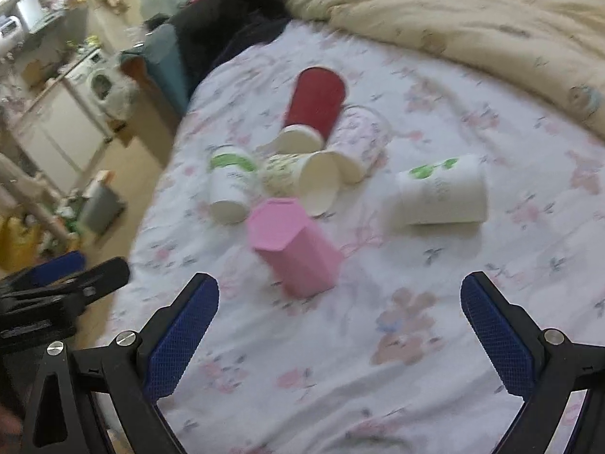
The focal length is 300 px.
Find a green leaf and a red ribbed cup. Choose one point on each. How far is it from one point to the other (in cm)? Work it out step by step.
Green leaf: at (439, 191), depth: about 25.9 cm
Red ribbed cup: at (313, 107), depth: about 40.0 cm
Offset in the image plane: about 17.3 cm
Depth offset = 40.0 - 25.9 = 14.1 cm
Straight-line distance = sqrt(offset in the image plane^2 + depth offset^2) = sqrt(17.3^2 + 14.1^2) = 22.3 cm
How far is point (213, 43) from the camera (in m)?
0.768
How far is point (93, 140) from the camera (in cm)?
198.4
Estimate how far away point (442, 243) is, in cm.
28.0
